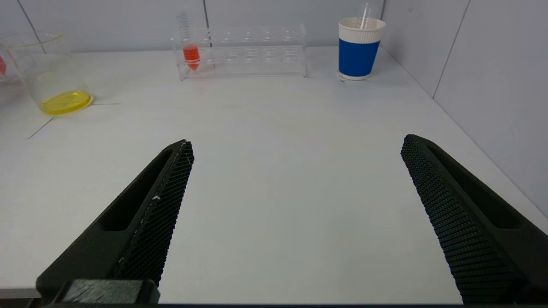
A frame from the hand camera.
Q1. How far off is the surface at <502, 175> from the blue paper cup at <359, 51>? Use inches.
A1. Around 10.8in, point to point.

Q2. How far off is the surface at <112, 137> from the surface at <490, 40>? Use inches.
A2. Around 19.4in, point to point.

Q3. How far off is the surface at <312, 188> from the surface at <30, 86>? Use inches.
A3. Around 17.1in, point to point.

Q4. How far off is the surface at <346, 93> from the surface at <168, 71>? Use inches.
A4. Around 13.8in, point to point.

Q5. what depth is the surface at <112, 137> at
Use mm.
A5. The depth is 380mm.

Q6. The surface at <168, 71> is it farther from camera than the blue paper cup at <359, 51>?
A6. Yes.

